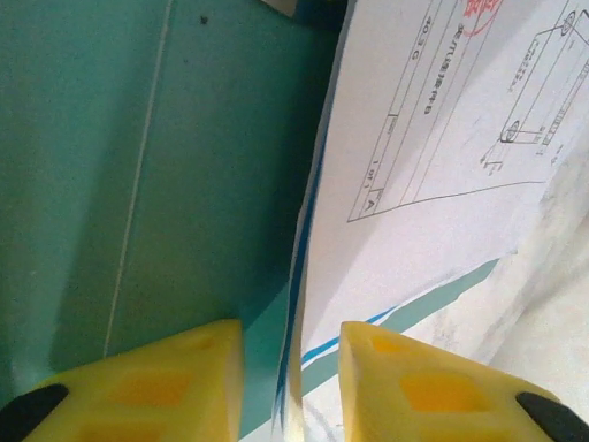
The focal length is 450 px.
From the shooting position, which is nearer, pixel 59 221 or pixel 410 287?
pixel 59 221

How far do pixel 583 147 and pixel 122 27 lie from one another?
0.31 m

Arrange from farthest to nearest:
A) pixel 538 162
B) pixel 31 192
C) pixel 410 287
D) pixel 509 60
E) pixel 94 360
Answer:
pixel 538 162, pixel 410 287, pixel 509 60, pixel 94 360, pixel 31 192

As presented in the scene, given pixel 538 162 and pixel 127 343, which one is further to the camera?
pixel 538 162

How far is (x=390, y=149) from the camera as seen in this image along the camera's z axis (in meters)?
0.10

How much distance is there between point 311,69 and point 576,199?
1.278 feet

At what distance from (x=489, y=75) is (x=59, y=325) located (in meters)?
0.11

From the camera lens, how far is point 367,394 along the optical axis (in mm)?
69

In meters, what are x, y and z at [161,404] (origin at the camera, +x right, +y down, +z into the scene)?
(-0.020, 0.028, 0.068)

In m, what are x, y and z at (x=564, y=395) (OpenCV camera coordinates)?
(0.318, 0.205, 0.538)

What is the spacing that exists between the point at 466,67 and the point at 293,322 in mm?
69

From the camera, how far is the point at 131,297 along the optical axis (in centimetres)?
6.9

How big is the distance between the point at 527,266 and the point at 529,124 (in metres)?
0.24

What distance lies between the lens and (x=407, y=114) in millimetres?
94

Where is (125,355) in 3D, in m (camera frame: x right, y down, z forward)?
(-0.028, 0.022, 0.074)

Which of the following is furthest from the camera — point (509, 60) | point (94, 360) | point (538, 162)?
point (538, 162)

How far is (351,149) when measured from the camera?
86 mm

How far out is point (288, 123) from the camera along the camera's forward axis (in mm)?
72

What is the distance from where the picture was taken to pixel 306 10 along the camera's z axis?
6.2 centimetres

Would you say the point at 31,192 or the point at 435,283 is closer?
the point at 31,192

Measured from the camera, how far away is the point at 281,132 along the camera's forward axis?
0.07 meters

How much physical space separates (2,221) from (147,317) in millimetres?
31

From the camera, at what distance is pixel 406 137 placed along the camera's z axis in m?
0.10
